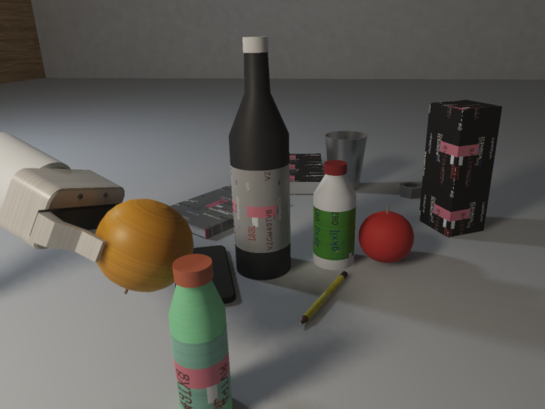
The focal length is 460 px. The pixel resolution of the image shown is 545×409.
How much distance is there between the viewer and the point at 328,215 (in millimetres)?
597

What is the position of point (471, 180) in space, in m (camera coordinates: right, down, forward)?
(0.300, -0.035, 0.688)

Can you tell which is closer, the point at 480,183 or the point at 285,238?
the point at 285,238

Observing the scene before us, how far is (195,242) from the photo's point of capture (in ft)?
2.36

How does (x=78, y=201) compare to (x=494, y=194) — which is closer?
(x=78, y=201)

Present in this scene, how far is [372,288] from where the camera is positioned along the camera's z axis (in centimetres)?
57.6

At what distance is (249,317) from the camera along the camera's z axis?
52.5 cm

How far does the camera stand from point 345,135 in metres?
0.95

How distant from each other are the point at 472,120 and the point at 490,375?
0.37 meters

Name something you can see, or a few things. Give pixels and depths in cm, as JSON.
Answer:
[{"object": "bottle", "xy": [334, 218], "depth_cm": 59.6}, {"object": "cup", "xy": [347, 152], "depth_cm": 88.2}, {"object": "box", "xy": [458, 165], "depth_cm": 67.0}]

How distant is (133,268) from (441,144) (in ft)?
1.70

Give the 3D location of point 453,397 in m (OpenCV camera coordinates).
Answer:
(0.160, 0.170, 0.403)

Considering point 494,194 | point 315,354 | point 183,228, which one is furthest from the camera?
point 494,194

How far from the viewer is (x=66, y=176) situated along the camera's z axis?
400 mm

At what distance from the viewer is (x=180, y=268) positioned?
34.2 centimetres

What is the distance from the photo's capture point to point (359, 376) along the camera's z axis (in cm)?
43.1

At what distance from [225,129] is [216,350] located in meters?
1.25

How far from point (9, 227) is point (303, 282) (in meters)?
0.35
